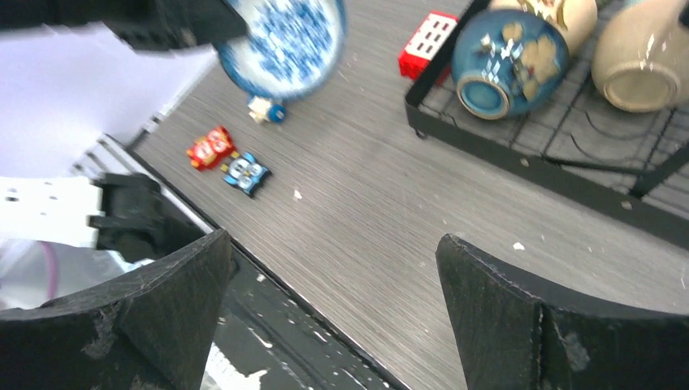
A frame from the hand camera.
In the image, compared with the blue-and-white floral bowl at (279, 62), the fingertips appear lower.
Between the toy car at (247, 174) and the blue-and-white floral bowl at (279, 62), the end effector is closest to the blue-and-white floral bowl.
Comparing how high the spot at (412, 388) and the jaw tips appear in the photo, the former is lower.
